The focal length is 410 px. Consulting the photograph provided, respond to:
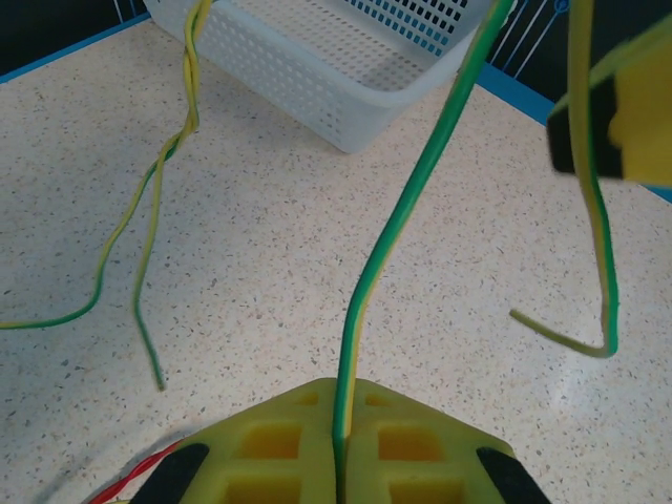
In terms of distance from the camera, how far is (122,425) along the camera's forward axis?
255 mm

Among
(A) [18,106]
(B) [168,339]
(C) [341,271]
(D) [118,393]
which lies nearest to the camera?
(D) [118,393]

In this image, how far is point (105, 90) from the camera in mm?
388

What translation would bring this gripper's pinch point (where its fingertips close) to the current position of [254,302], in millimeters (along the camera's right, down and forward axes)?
(-63, 5, 217)

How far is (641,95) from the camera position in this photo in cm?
8.7

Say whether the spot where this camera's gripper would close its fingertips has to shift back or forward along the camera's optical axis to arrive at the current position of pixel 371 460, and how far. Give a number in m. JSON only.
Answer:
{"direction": "back", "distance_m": 0.033}

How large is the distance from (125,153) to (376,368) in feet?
0.92

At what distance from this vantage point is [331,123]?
36.2 cm

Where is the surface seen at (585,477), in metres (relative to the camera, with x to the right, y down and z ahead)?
(0.177, 0.160, 0.287)

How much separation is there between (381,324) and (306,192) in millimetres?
137

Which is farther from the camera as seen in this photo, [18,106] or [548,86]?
[548,86]

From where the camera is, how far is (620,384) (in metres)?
0.33

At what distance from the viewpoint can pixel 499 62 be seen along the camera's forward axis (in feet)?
1.74

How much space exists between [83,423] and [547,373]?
333 mm

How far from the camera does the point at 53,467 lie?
0.783 feet

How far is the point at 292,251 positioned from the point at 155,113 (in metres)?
0.19

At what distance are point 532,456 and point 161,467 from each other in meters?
0.31

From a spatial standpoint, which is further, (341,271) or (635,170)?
(341,271)

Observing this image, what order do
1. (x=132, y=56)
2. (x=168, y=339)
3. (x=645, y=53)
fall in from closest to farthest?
(x=645, y=53) → (x=168, y=339) → (x=132, y=56)

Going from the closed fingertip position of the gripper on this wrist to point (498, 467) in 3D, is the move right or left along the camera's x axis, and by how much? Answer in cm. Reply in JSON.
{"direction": "right", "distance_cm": 2.2}

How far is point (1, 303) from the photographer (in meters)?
0.28

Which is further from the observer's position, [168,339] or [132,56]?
[132,56]

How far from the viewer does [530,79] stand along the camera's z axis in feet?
1.71

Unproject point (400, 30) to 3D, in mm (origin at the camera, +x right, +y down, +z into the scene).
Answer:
(78, -267, 492)

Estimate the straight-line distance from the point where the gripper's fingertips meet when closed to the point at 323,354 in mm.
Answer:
212

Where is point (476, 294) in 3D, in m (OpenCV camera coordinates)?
(0.120, 0.037, 0.348)
